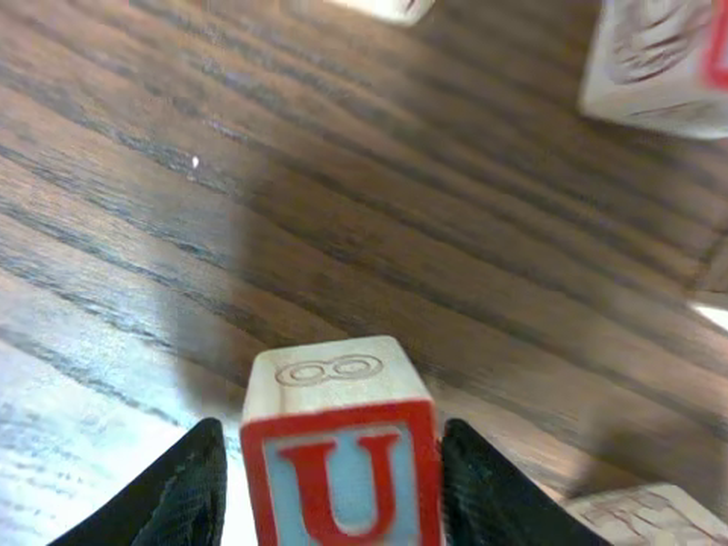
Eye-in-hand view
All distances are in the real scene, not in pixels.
the spot at (596, 143) / the spot at (605, 319) distance - 38 mm
sensor-to-spot at (37, 484) distance - 101 mm
the spot at (425, 179) depth from viewpoint - 100 mm
the spot at (605, 319) z distance from camera - 111 mm
lens-to-spot at (182, 413) distance - 102 mm
the spot at (596, 143) observed depth - 103 mm
the spot at (721, 320) distance to camera - 112 mm
